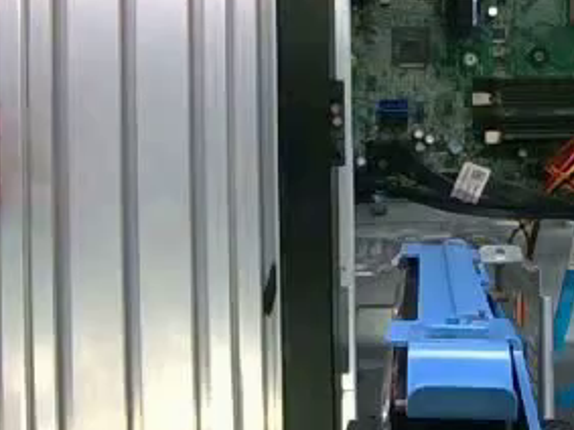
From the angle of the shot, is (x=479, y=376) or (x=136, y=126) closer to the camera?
(x=479, y=376)

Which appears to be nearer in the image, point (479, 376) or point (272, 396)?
point (479, 376)

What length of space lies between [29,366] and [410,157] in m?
0.26

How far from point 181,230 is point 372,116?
0.427ft

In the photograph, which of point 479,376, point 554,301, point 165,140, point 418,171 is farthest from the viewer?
point 165,140

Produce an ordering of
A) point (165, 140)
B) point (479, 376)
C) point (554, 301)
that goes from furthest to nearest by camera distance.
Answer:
point (165, 140), point (554, 301), point (479, 376)

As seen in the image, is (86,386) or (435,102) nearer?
(435,102)

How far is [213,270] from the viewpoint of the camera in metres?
0.48

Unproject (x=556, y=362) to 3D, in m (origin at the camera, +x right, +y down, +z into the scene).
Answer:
(0.156, 0.085, 0.456)

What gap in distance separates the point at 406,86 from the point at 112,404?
0.820ft

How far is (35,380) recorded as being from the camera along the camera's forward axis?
497 millimetres

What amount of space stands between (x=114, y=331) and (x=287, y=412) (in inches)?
8.48

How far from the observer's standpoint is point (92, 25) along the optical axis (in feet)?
1.58

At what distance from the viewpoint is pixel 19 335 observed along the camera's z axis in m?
0.50

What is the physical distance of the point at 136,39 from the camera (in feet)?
1.57

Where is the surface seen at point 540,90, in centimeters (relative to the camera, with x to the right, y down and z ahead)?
(13.9, -6.8, 42.6)

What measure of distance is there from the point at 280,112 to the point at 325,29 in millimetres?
34

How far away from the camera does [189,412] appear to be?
0.49 metres

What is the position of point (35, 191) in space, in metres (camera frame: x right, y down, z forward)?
(-0.144, -0.015, 0.490)

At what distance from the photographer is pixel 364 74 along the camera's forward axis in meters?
0.44

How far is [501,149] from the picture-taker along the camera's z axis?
430mm

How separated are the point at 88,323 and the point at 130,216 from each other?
67mm

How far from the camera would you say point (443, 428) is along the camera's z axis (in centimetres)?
13.0
